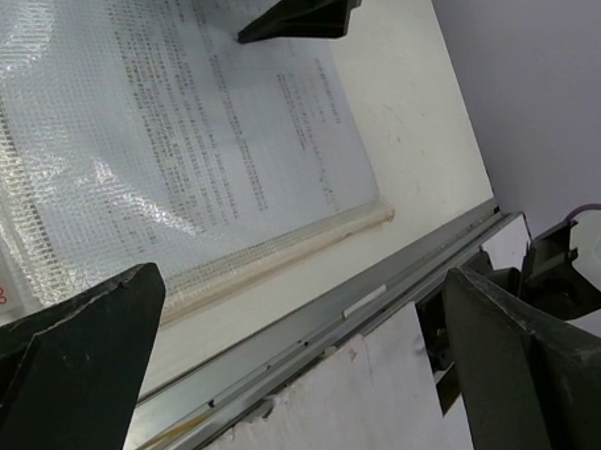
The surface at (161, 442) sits 10.9 in from the camera.
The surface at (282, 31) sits 14.9 in from the camera.
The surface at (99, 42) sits 11.6 in from the camera.
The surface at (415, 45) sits 24.9 in from the camera.
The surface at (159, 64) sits 12.7 in from the camera.
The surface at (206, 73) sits 13.8 in from the camera.
